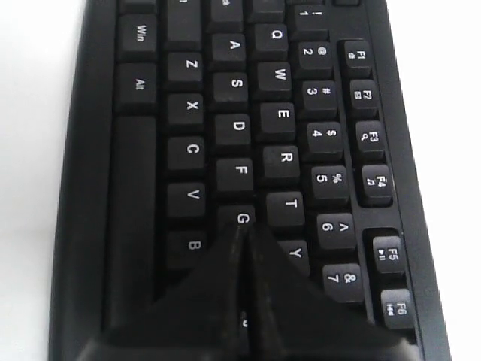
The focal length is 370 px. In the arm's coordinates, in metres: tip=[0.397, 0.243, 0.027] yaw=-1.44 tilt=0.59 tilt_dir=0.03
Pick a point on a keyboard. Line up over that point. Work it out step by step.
Keyboard: at (221, 112)
Going straight down, the gripper lands at: (239, 266)
Gap right in the picture ≈ -0.009 m
Gap up in the picture ≈ 0.063 m
Picture right, in the arm's axes = (cos(yaw), sin(yaw)) = (cos(-1.44), sin(-1.44)) = (0.130, -0.991)
Picture up, in the arm's axes = (-sin(yaw), cos(yaw)) = (0.991, 0.130)
Move = gap right * picture right + gap up * picture up = -0.009 * (0.130, -0.991) + 0.063 * (0.991, 0.130) = (0.061, 0.017) m
New position = tip + move = (0.397, 0.243) + (0.061, 0.017) = (0.458, 0.260) m
Distance to move = sqrt(0.061^2 + 0.017^2) = 0.063 m
Lined up before the move (within 0.02 m)? 0.063 >= 0.02, so no
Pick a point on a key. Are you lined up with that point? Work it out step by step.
Key: at (136, 92)
Going straight down, the gripper lands at: (239, 266)
Gap right in the picture ≈ -0.043 m
Gap up in the picture ≈ 0.069 m
Picture right, in the arm's axes = (cos(yaw), sin(yaw)) = (cos(-1.44), sin(-1.44)) = (0.130, -0.991)
Picture up, in the arm's axes = (-sin(yaw), cos(yaw)) = (0.991, 0.130)
Move = gap right * picture right + gap up * picture up = -0.043 * (0.130, -0.991) + 0.069 * (0.991, 0.130) = (0.063, 0.052) m
New position = tip + move = (0.397, 0.243) + (0.063, 0.052) = (0.460, 0.295) m
Distance to move = sqrt(0.063^2 + 0.052^2) = 0.082 m
Lined up (within 0.02 m)? 0.082 >= 0.02, so no
